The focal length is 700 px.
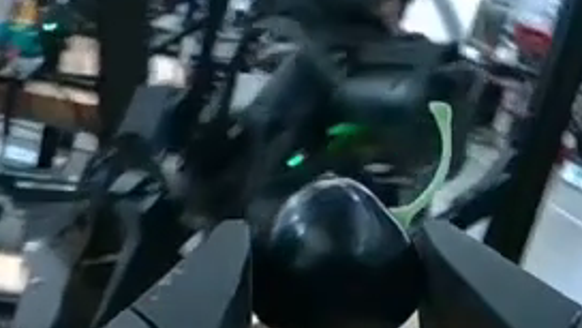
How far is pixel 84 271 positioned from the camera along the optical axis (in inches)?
23.31

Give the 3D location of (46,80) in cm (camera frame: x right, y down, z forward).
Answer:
(-58.9, -20.1, 165.1)

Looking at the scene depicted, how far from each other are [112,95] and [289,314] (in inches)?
20.17

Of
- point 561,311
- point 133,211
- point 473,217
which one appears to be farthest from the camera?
point 473,217

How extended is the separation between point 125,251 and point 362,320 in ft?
1.113

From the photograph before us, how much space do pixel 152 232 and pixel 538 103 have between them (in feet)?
1.260

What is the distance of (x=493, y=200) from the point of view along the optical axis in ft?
2.139

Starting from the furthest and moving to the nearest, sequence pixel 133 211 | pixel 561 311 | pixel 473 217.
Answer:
pixel 473 217 → pixel 133 211 → pixel 561 311

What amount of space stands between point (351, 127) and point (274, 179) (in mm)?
52

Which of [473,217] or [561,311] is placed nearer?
[561,311]

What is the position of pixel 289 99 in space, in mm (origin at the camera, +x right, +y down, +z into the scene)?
(-1, -37, 395)

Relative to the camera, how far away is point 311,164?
0.399 metres

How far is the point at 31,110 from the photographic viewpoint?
5.207ft

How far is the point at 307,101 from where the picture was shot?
394 millimetres

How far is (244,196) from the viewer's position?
38.7cm

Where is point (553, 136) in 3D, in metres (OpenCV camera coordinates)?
(0.239, -0.026, 0.634)

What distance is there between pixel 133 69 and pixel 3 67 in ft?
3.974

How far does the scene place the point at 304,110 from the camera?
1.292ft

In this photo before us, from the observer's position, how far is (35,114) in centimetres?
158.8

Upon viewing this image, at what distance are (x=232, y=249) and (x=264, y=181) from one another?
0.295m

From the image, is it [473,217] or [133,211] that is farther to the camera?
[473,217]

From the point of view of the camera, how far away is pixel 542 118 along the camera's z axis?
630 mm
